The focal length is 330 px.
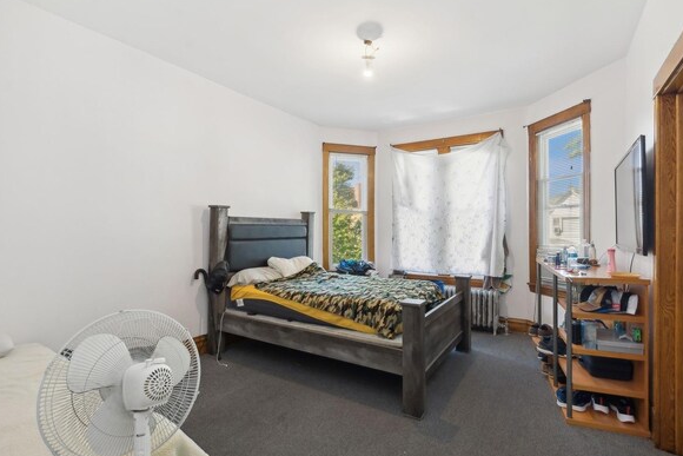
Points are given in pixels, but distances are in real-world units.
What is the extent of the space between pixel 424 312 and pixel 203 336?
2.28 m

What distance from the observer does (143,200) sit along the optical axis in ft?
9.28

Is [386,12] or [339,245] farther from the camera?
[339,245]

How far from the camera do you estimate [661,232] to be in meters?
1.75

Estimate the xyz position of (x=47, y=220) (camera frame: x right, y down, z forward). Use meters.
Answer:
(-2.03, -0.05, 2.31)

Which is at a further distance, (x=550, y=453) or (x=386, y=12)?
(x=386, y=12)

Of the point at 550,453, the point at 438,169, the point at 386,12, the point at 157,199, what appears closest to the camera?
the point at 550,453

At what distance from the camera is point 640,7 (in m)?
2.17

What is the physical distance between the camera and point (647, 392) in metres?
1.90

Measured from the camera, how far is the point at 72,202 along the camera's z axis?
242cm

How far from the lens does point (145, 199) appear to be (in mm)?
2843

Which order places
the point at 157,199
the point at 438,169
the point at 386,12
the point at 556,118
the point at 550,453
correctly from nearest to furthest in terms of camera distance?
the point at 550,453 → the point at 386,12 → the point at 157,199 → the point at 556,118 → the point at 438,169

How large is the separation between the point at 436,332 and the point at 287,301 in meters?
1.27

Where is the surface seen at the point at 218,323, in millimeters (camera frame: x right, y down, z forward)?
(-1205, 939, 3216)

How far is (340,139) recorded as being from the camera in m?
4.84

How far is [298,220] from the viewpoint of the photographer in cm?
426

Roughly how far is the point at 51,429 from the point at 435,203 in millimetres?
4222

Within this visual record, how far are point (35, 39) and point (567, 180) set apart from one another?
186 inches

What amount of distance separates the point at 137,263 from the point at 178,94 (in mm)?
1582

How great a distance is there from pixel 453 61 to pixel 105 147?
2979mm

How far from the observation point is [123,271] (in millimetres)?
2695

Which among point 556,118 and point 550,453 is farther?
point 556,118

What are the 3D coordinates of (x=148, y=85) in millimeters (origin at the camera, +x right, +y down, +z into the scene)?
(-1660, -1228, 2887)
